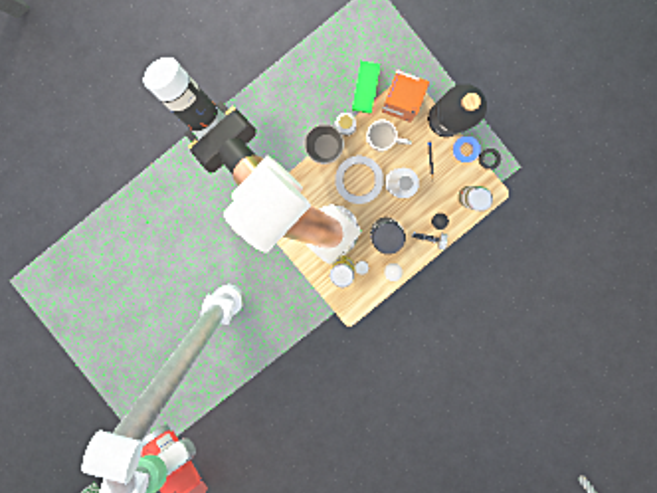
Next, the distance between point (460,153) and the bottle at (183,96).

Approximately 0.63 m

Q: distance between point (309,278) and the block at (367,88)?

Approximately 0.47 m

How far off is the box at (404,96) from whoever took this picture?

Approximately 1.18 m

Which has the larger depth value, the bottle at (183,96) or the block at (367,88)?

The block

Given point (462,74) and point (448,103), return the one farther from the camera.

Point (462,74)

Tell me the depth offset from point (400,96) to point (309,278).

Approximately 0.24 m

From where this photo was taken, how far away is point (481,466)?

Approximately 2.42 m

